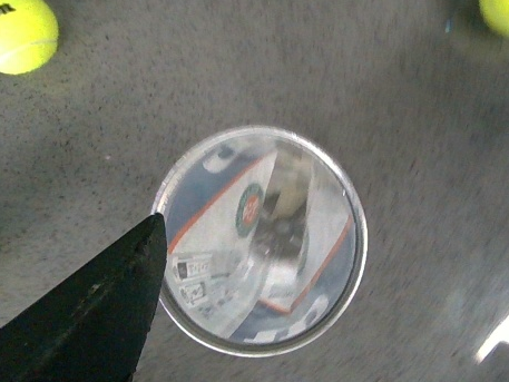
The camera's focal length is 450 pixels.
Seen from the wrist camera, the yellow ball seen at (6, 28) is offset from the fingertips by 9 in left.
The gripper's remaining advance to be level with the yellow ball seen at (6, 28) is 10 in.
